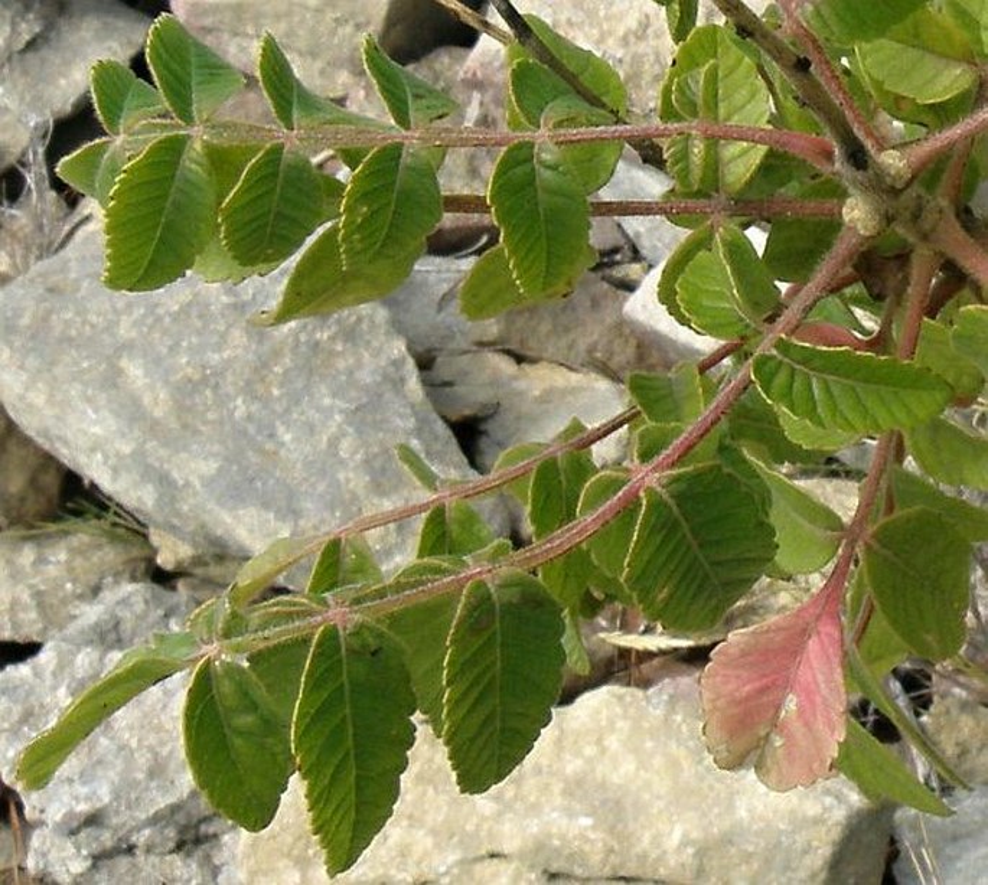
- Estimate depth: the green leaflet at column 352, row 738.
A: 15.6 in
B: 10.9 in
- A
- Estimate depth: the pink leaflet at column 779, row 695.
A: 26.9 in
B: 17.7 in
C: 41.0 in
D: 11.6 in
- B
- Estimate depth: point column 700, row 45.
A: 6.1 in
B: 3.5 in
C: 10.7 in
D: 18.6 in
- D
- Estimate depth: point column 946, row 642.
A: 18.9 in
B: 9.7 in
- A
- Estimate depth: point column 694, row 594.
A: 16.3 in
B: 32.4 in
- A
- Estimate depth: point column 511, row 572.
A: 2.1 in
B: 15.9 in
C: 4.2 in
D: 8.1 in
- B
- Taking depth into account, what's the distance between the green leaflet at column 352, row 738 and the pink leaflet at column 779, row 695?
A: 2.3 in
B: 3.4 in
- B
